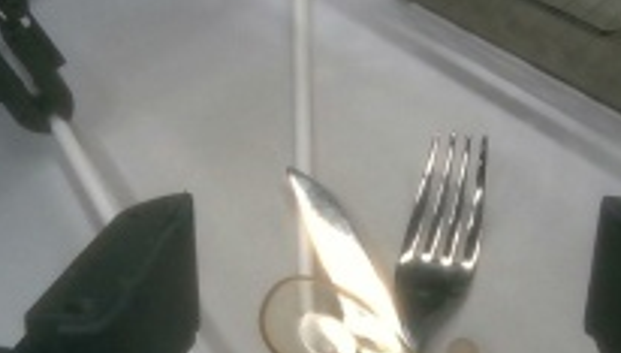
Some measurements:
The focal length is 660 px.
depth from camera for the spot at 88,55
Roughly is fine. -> about 31 centimeters
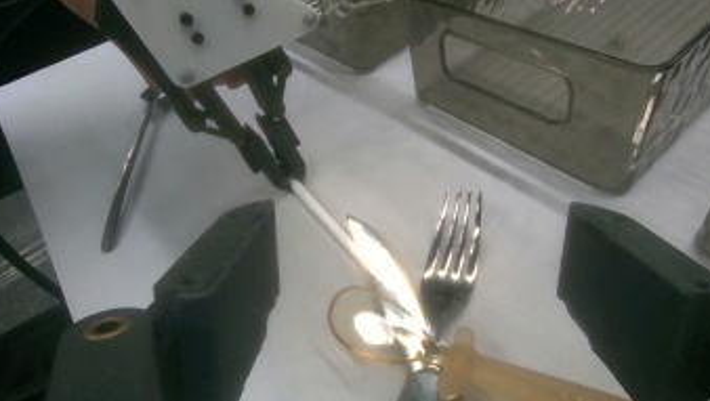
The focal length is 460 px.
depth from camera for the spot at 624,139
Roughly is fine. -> about 20 centimeters
